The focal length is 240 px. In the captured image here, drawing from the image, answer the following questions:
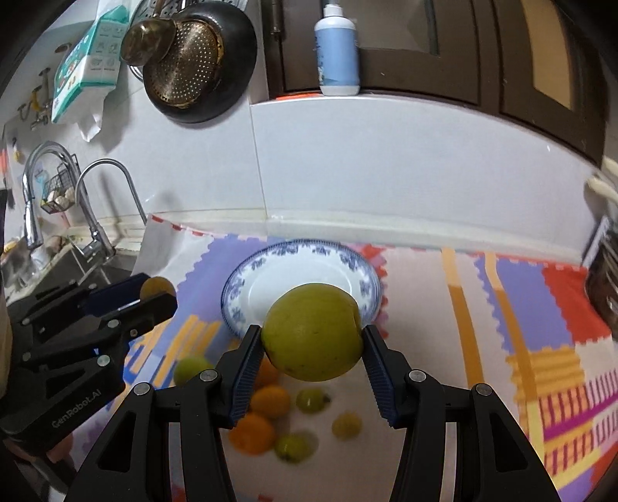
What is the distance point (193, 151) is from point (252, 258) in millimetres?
230

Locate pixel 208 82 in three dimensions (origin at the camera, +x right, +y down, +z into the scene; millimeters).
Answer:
(-147, -259, 237)

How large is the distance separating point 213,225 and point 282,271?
19.2 centimetres

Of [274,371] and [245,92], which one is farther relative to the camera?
[245,92]

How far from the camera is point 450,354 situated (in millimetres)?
232

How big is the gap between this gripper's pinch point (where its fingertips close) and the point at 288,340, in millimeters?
39

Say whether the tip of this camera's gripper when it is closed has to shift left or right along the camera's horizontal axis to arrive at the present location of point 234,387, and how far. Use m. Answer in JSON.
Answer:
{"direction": "left", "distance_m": 0.026}

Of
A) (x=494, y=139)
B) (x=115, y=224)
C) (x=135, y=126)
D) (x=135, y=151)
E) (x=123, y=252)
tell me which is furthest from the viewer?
(x=115, y=224)

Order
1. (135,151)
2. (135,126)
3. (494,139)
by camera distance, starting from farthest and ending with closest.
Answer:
(135,151) → (135,126) → (494,139)

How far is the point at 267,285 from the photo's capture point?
1.122ft

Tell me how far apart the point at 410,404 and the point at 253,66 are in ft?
1.30

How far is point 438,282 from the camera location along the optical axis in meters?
0.32

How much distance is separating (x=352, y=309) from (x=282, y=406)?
146mm

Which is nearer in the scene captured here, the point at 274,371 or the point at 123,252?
the point at 274,371

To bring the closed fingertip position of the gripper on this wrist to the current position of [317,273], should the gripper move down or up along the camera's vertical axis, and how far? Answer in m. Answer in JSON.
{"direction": "up", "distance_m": 0.024}

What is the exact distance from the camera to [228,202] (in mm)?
418

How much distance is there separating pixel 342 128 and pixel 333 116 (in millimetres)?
21

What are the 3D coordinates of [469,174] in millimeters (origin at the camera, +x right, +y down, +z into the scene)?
(238, -139, 285)

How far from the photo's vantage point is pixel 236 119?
0.31m

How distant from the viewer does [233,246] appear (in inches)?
16.63

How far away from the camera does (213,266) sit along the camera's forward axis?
390 mm

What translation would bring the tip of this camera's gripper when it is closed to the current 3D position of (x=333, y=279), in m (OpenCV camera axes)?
(0.028, -0.016, 0.212)

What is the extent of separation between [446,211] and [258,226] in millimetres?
327

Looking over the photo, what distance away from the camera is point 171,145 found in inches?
13.92

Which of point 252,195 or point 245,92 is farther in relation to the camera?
point 252,195

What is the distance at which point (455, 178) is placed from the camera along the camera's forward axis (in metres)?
0.30

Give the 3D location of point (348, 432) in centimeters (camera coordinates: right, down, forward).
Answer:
(3.1, 14.4, 16.7)
